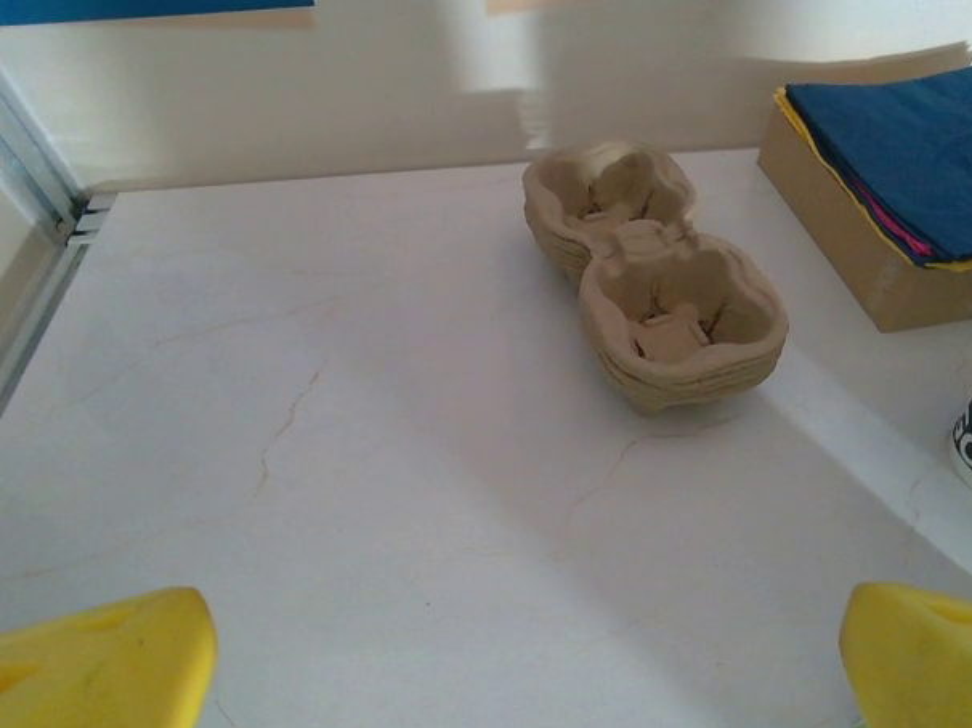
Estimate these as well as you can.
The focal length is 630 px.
(1) How far in front of the tool tip does the brown pulp cup carrier at 586,191 sit along the gripper's pointing direction, ignoring sideways offset (cm)? Tell me briefly.
Solution: About 40 centimetres, forward only.
(2) Give the lateral move that would center the gripper on the brown pulp cup carrier at 586,191. Use cm. Tell me briefly.
Solution: Looks like 5 centimetres right.
